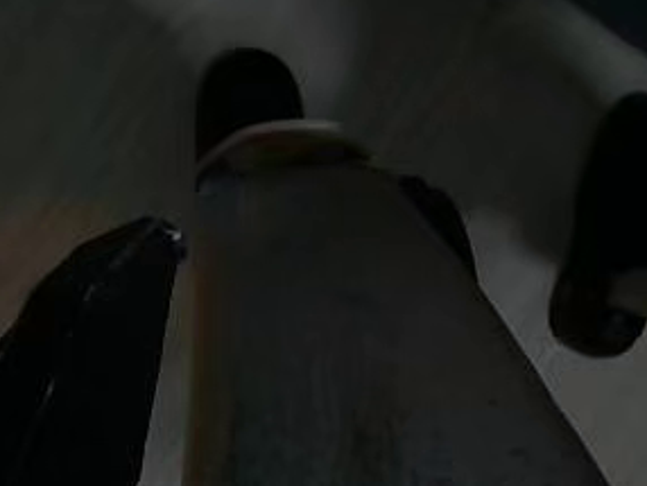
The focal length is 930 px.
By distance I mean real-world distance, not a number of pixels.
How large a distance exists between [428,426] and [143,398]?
0.178ft

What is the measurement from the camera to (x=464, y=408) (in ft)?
0.483

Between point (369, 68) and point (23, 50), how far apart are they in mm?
209

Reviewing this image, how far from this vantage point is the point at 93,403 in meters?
0.089

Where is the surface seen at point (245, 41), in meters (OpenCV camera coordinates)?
(-0.048, -0.125, 0.566)

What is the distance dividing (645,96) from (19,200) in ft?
1.316

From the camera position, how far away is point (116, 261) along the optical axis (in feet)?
0.324

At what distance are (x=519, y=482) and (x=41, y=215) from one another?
0.481 m

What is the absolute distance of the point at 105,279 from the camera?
0.094m

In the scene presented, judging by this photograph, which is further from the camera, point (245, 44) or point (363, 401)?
point (245, 44)

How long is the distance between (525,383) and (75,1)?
46.7 cm

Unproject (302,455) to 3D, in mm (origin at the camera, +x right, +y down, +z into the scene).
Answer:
(-3, 32, 143)

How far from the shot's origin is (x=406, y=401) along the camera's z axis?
5.87 inches

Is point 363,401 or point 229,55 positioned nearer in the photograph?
point 363,401

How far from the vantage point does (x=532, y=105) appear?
58.9cm

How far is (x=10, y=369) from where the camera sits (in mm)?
83

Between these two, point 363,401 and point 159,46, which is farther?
point 159,46

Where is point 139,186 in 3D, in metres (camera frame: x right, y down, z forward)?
(-0.112, -0.035, 0.574)

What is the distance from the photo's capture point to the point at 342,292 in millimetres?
182

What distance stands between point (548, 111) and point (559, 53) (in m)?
0.039

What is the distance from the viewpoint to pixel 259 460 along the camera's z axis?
144 mm
